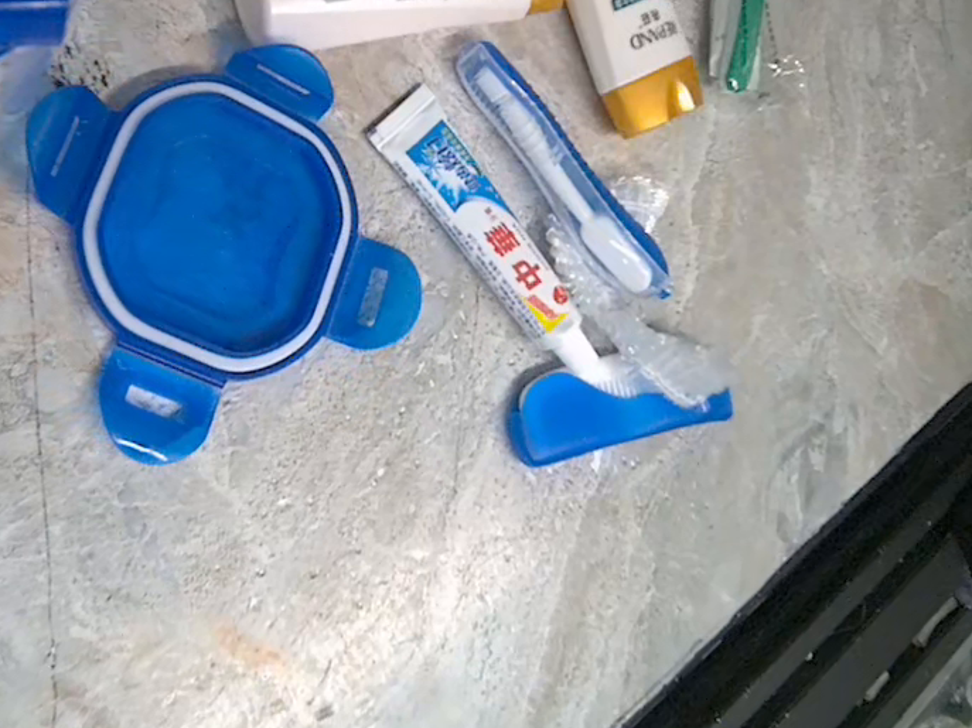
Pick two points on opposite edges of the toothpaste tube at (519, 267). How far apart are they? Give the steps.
Actual size ≈ 12.4 cm
Endpoints: (395, 108), (617, 392)
Apparent size = √((617 - 395)² + (392 - 108)²) = 360 px
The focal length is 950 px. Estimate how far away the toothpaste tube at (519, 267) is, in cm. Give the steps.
Distance = focal length · actual size / apparent size = 950 · 12.4 / 360 = 32.7 cm
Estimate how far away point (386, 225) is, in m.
0.313
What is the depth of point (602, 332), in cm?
34.5
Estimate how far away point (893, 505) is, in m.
0.417
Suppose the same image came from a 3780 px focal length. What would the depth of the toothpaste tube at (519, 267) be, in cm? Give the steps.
Distance = focal length · actual size / apparent size = 3780 · 12.4 / 360 = 130.2 cm
